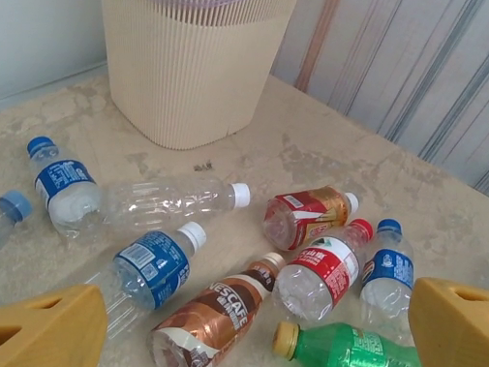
how far forward must the claw go to be level with the green bottle near [350, 359] 6 inches
wrist camera vertical offset from the tool axis to the green bottle near [350, 359] 9 inches down
How should I move, left or right, to get my gripper in line with the green bottle near [350, 359]? right
Is the blue-capped bottle near [71, 195] left or right of the robot hand? left
How far ahead of the fingertips is the blue-capped bottle near [71, 195], measured along the gripper's pointing direction? 10 inches
